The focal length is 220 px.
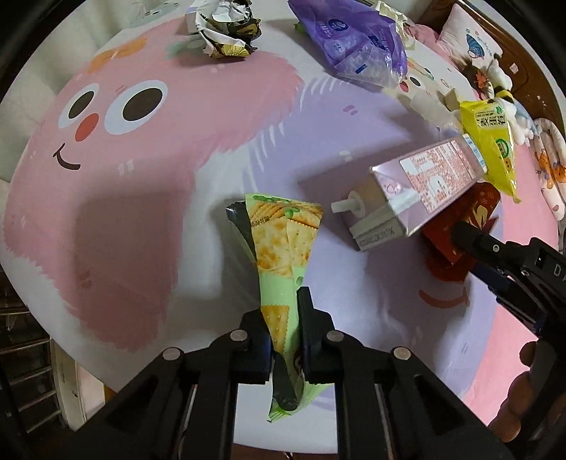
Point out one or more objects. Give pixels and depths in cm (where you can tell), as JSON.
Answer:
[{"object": "cartoon blanket", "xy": [141, 176], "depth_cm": 12.4}, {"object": "purple tissue pack", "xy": [357, 38]}, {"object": "carton", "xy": [417, 191], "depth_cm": 9.6}, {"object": "yellow bag", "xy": [491, 141]}, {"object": "crumpled foil wrapper", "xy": [226, 28]}, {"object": "green cracker wrapper", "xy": [283, 247], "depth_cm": 9.5}]

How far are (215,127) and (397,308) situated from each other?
0.18 m

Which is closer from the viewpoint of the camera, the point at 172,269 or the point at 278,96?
the point at 172,269

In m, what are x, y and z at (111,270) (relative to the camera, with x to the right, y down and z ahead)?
(-0.116, 0.021, 0.112)

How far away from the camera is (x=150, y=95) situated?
0.440 feet

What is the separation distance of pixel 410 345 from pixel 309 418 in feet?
0.30

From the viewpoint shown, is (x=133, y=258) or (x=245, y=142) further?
(x=245, y=142)

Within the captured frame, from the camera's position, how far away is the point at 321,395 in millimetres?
119

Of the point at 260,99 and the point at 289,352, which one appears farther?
the point at 260,99

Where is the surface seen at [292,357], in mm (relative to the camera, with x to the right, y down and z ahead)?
(3, 47, 77)

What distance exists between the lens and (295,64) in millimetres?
158

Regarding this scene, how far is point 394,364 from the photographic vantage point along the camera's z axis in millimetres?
58

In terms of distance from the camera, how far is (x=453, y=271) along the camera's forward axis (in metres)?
0.13

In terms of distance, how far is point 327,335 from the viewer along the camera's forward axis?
7.5 cm

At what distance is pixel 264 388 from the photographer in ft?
0.38

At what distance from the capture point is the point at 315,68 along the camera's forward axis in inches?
6.31

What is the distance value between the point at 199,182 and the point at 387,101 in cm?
18.8

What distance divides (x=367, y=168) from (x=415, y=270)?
8.4cm
